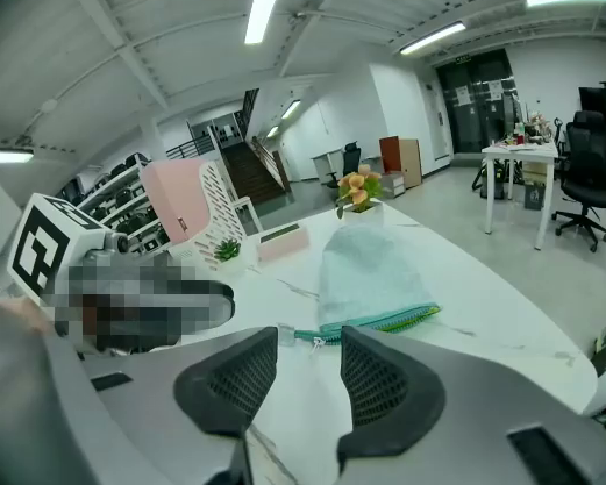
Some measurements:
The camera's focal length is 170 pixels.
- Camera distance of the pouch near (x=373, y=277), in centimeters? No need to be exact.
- 23 cm
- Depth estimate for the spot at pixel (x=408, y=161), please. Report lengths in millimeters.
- 2672 mm
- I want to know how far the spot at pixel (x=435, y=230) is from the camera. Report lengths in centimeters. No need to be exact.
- 152 cm
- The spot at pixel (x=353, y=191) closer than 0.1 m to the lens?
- No
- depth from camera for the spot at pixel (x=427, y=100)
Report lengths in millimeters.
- 2665 mm
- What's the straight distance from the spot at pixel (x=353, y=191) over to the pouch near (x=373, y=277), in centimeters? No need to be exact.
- 18 cm
